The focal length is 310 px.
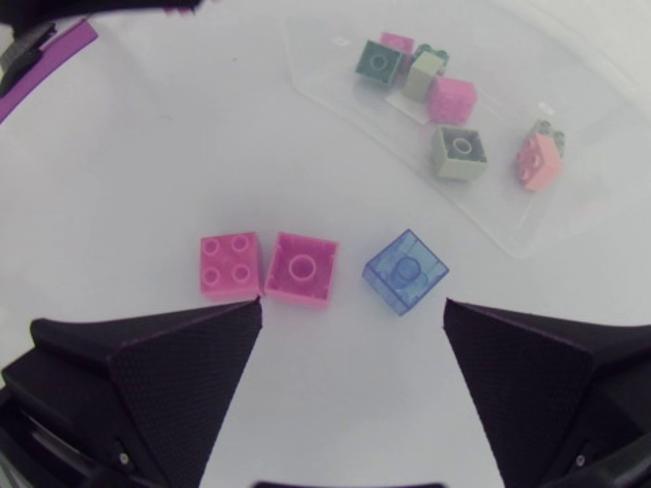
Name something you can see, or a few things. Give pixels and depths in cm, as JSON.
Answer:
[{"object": "blue brick", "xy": [406, 271], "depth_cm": 15.0}, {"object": "table", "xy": [96, 161], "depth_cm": 20.4}]

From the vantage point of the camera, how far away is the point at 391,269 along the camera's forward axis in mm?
151

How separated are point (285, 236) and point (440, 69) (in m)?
0.18

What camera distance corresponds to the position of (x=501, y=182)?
19.9 centimetres

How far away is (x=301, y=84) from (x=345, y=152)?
0.08 metres

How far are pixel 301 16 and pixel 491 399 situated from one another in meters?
0.39

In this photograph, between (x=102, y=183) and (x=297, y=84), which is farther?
(x=297, y=84)

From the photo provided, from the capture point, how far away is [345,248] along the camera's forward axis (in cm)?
17.7

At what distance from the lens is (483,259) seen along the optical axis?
0.573ft

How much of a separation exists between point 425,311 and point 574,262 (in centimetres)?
13.0

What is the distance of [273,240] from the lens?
0.18 metres

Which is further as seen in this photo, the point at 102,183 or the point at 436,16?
the point at 436,16

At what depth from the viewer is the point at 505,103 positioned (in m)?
0.24

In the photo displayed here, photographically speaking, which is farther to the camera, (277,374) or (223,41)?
(223,41)

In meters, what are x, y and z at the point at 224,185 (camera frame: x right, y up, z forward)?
(-0.067, 0.038, 0.193)

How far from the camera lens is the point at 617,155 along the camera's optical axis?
227 mm

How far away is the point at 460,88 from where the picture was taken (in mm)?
193

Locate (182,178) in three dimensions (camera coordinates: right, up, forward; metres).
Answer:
(-0.101, 0.044, 0.196)
